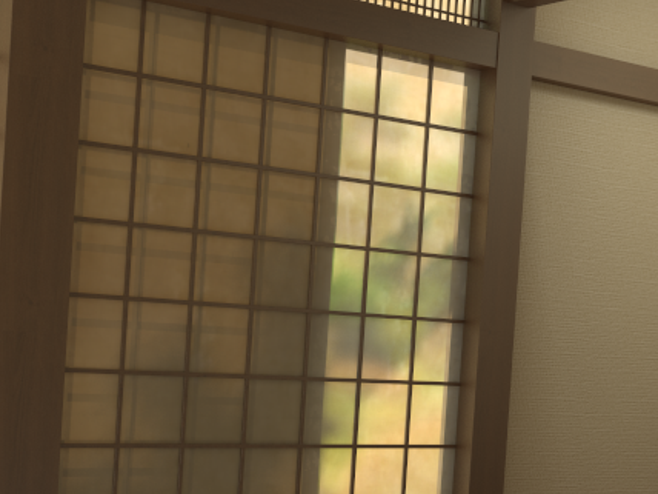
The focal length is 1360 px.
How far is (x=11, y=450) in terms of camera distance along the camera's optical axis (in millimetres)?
4215

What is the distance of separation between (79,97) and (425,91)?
154cm

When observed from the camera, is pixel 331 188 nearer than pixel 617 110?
Yes

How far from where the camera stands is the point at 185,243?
4.72m

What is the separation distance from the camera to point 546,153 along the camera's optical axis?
574 cm

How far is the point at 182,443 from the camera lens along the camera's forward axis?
15.4ft

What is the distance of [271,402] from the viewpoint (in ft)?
16.2

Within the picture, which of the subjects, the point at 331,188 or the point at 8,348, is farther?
the point at 331,188

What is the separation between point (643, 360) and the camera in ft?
20.0

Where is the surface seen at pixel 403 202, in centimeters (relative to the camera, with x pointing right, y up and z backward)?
(28, 17, -531)

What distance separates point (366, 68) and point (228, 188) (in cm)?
77

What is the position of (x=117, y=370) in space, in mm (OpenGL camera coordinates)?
(-711, -413, -4539)

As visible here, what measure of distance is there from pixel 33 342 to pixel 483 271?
1.94 meters

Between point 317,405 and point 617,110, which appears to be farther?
point 617,110

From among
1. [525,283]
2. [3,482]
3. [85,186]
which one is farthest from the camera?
[525,283]

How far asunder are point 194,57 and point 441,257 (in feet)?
4.34

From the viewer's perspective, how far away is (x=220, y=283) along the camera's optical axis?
15.7ft

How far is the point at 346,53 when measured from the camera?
515cm

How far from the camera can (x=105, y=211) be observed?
14.9 feet

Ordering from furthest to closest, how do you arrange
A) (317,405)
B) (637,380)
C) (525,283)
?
1. (637,380)
2. (525,283)
3. (317,405)

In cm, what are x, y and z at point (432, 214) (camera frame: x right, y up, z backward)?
(40, 12, -539)

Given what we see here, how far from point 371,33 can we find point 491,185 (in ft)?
2.64

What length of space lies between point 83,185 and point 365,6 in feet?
4.26
